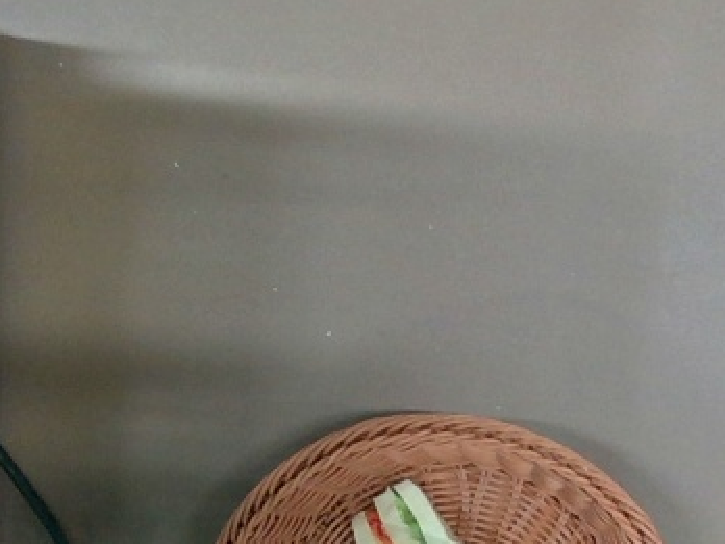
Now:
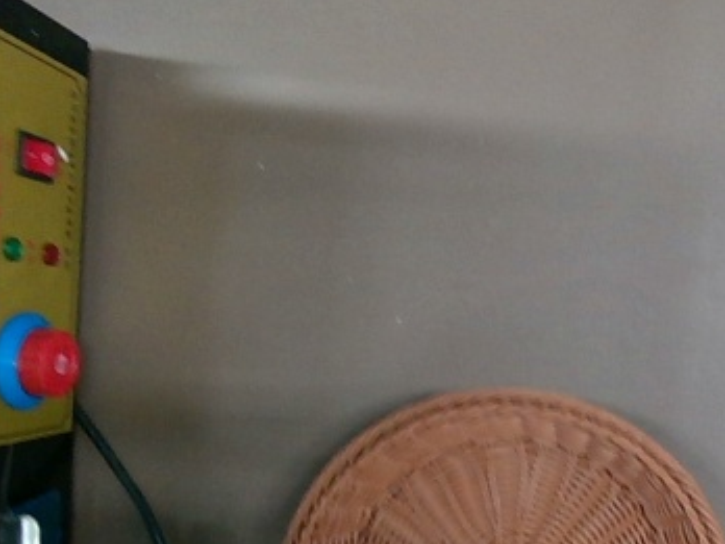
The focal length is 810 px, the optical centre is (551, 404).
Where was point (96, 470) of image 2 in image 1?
[5, 493]
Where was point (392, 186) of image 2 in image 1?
[320, 186]
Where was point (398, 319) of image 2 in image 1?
[329, 333]
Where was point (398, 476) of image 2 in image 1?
[328, 503]
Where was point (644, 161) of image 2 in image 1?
[597, 159]
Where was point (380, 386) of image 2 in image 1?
[309, 405]
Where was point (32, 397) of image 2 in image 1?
out of view
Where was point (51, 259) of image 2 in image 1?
out of view
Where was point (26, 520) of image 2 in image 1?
out of view
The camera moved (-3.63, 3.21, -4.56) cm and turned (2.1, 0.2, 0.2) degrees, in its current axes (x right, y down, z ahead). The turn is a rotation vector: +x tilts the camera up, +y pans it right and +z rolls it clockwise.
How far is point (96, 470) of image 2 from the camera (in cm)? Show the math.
Match in image 1: (5, 493)
Lens distortion: small
Without the rotation = (5, 493) rotated by (-2.1, -0.2, -0.2) degrees = (-1, 525)
Shift in x = -1 - 96 = -97 px
Pixels from centre = -1 - 551 = -552 px
Depth = (focal length * move right - pixels from centre * move ahead) / shift = (810 * (-3.63) - (-552) * (-4.56)) / (-97) = (-2940.3 - 2517.12) / (-97) = -5457.42 / (-97) = 56.3 cm
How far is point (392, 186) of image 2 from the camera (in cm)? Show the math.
Match in image 1: (320, 186)
Lens distortion: small
Without the rotation = (320, 186) rotated by (-2.1, -0.2, -0.2) degrees = (318, 218)
Shift in x = 318 - 392 = -74 px
Pixels from centre = 318 - 551 = -233 px
Depth = (focal length * move right - pixels from centre * move ahead) / shift = (810 * (-3.63) - (-233) * (-4.56)) / (-74) = (-2940.3 - 1062.48) / (-74) = -4002.78 / (-74) = 54.1 cm
